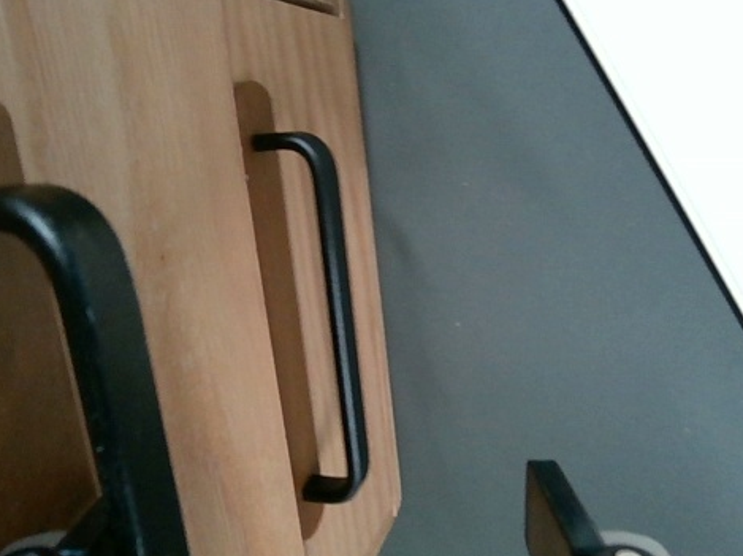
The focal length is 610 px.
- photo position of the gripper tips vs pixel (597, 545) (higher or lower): Higher
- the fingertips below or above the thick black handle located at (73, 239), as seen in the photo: Below
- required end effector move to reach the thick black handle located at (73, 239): Left by 44 millimetres, up by 63 millimetres, back by 40 millimetres
